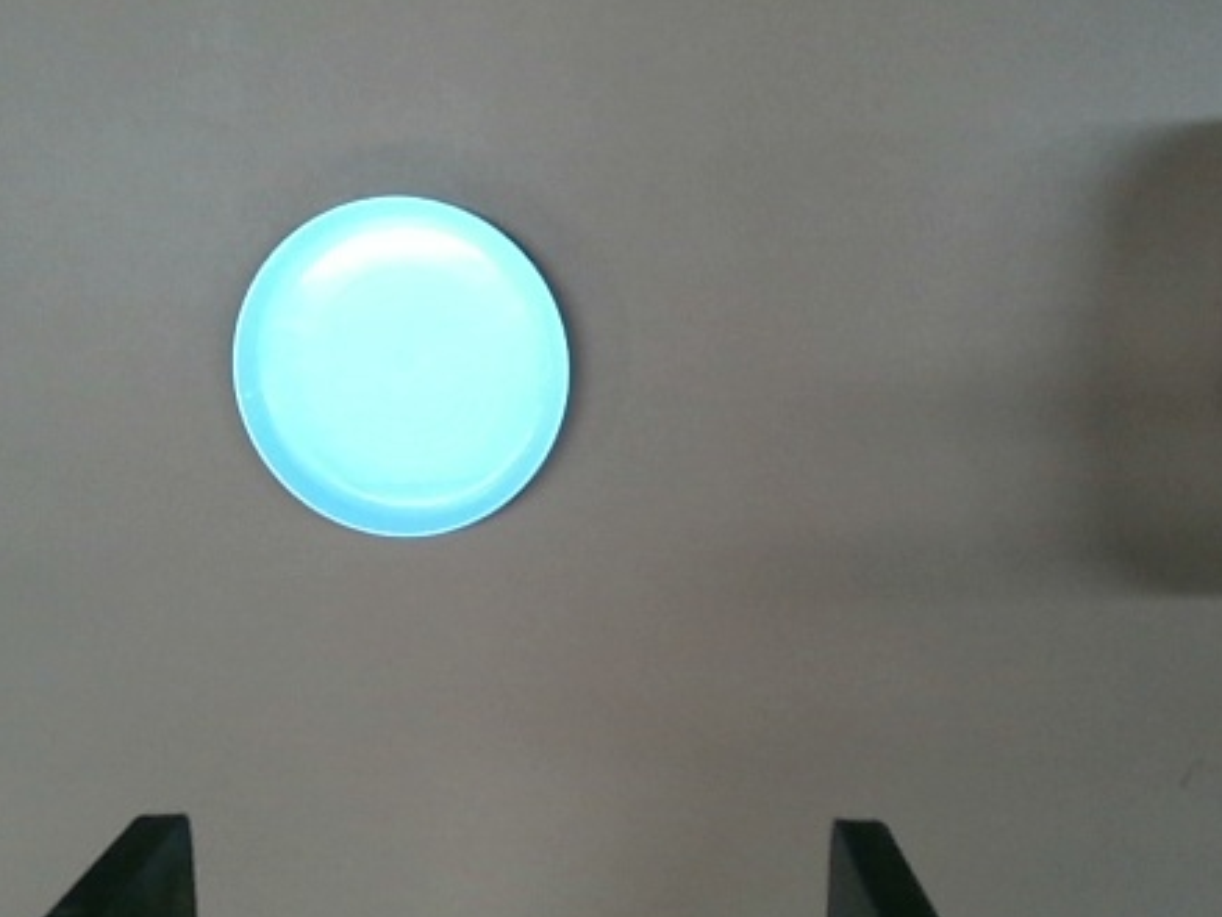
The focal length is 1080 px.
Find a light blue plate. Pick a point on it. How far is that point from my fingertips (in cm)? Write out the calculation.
Where the fingertips would meet: pixel (510, 880), depth ≈ 16.4 cm
Light blue plate: pixel (398, 334), depth ≈ 59.3 cm
Ahead = object depth - fingertip depth = 59.3 - 16.4 = 42.9 cm
Right of the fingertips ≈ -8.8 cm
Down from the fingertips ≈ -13.8 cm
Distance = √(ahead² + right² + down²) = √(42.9² + (-8.8)² + (-13.8)²) = 45.9 cm
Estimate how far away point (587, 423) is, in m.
0.603
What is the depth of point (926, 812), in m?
0.635
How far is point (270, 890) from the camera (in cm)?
66.8
